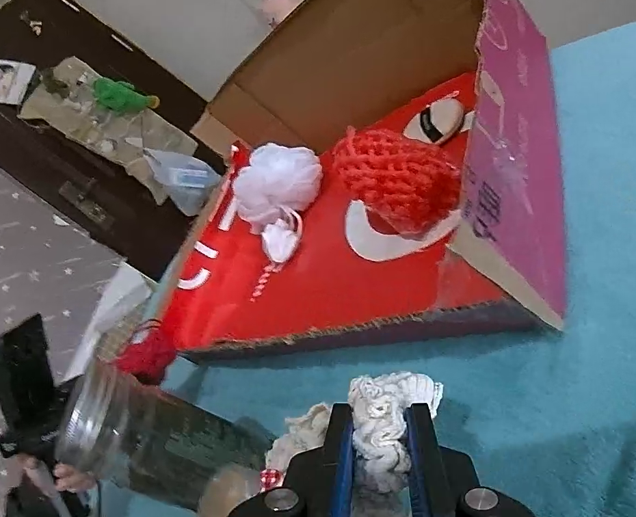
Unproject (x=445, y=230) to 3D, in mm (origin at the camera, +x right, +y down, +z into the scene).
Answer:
(73, -17, 235)

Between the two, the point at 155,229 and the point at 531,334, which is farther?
the point at 155,229

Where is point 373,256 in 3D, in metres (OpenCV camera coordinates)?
(0.036, -0.002, 0.275)

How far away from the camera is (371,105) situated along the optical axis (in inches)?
15.75

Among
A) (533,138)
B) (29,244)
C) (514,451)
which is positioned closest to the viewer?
(514,451)

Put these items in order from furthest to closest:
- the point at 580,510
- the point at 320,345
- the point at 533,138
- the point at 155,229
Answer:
1. the point at 155,229
2. the point at 320,345
3. the point at 533,138
4. the point at 580,510

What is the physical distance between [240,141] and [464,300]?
0.425 metres

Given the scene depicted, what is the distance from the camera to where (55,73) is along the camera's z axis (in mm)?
1377

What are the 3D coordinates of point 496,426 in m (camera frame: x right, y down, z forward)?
(0.070, 0.066, 0.146)

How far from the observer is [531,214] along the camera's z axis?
15.0cm

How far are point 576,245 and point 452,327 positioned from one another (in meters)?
0.070

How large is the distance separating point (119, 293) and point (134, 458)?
54.02 inches

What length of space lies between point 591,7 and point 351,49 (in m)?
1.072

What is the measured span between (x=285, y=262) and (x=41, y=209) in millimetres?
1332

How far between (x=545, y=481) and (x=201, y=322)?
35.4cm

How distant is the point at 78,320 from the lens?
4.204 ft

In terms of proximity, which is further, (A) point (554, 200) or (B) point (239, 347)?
(B) point (239, 347)

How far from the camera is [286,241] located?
358 millimetres

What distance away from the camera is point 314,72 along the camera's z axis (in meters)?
0.390

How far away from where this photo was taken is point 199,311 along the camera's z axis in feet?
1.374

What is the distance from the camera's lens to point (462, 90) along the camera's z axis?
1.046 ft

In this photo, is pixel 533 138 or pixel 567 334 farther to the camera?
pixel 533 138

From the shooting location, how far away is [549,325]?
0.140 meters
